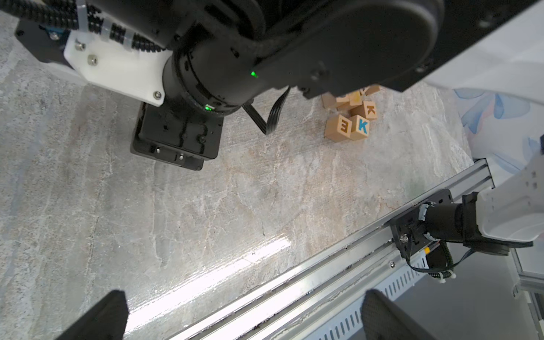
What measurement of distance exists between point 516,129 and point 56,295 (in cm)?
90.3

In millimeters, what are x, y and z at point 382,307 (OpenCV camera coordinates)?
(36, 42, 88)

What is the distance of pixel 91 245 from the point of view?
24.6cm

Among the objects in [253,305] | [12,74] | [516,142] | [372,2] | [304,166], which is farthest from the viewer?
[516,142]

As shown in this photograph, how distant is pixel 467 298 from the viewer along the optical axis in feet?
1.872

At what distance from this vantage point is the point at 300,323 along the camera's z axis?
1.196ft

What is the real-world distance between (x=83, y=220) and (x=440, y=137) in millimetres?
703

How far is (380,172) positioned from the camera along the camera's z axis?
1.621 ft

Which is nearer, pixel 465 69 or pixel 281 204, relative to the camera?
pixel 465 69

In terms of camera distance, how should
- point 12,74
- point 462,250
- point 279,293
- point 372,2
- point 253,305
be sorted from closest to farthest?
point 372,2 → point 12,74 → point 253,305 → point 279,293 → point 462,250

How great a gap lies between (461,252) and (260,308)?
1.474 ft

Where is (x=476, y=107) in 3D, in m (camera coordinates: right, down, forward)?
(0.508, -0.148, 0.673)

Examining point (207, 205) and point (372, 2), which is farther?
point (207, 205)

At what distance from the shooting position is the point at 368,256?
0.451 metres

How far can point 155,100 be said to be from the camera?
0.177 m

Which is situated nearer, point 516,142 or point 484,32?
point 484,32

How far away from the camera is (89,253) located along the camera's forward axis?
9.62 inches

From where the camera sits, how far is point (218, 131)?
0.215 meters

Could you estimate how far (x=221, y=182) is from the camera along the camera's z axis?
0.327 meters

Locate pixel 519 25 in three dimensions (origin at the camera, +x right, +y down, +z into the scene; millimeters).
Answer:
(77, -43, 85)

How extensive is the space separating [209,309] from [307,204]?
196mm

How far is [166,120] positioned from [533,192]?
0.380m

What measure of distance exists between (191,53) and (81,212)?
0.699 ft
